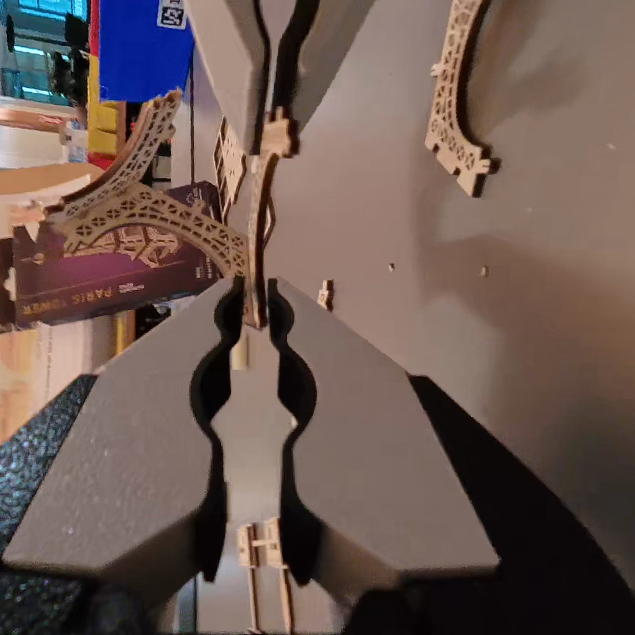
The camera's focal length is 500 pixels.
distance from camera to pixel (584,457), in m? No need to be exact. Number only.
0.11
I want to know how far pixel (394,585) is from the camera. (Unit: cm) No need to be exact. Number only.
6
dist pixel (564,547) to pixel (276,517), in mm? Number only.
208
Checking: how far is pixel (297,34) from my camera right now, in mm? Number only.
121
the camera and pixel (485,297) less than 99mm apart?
no
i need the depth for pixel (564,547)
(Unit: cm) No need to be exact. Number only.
7
